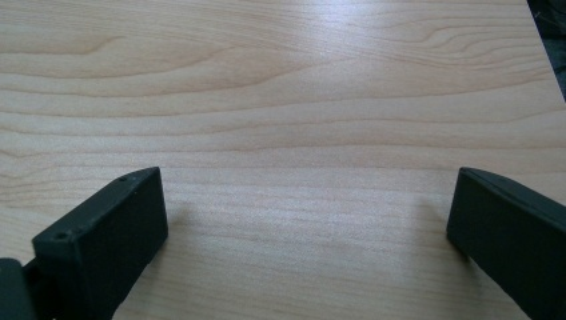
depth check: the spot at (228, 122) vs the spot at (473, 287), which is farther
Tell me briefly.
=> Farther: the spot at (228, 122)
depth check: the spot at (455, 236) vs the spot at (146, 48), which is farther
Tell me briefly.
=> Farther: the spot at (146, 48)
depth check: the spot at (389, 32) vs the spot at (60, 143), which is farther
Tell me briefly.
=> Farther: the spot at (389, 32)
